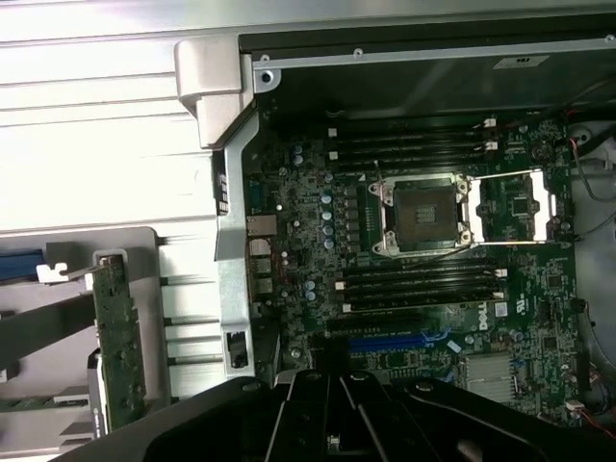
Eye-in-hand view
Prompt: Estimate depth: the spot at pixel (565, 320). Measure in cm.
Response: 35.7 centimeters

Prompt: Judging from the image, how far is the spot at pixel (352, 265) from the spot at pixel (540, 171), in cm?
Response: 17.3 centimeters

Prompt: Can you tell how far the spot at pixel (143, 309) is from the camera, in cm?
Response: 36.4 centimeters

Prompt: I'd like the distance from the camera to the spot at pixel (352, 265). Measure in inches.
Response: 13.8 inches

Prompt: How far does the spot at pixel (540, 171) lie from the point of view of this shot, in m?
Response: 0.303 meters

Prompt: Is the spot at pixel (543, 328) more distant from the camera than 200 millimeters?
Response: Yes

